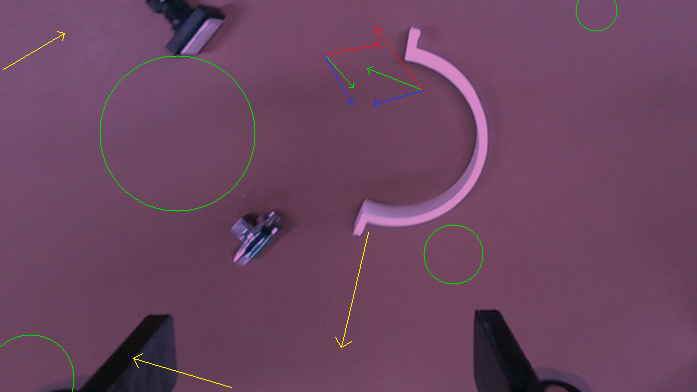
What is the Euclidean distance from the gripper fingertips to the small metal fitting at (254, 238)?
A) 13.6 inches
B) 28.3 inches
A) 13.6 inches
